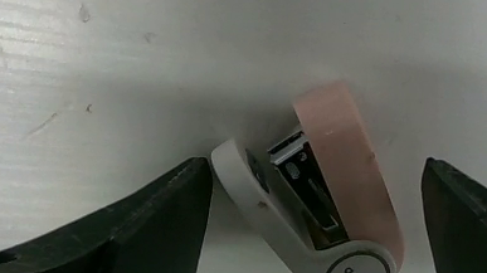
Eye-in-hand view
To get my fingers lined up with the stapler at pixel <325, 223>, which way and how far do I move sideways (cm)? right 0.3
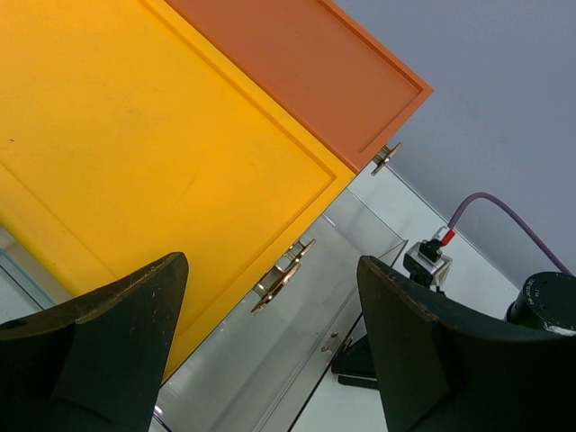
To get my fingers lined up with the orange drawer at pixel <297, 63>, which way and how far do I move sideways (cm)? right 1.5
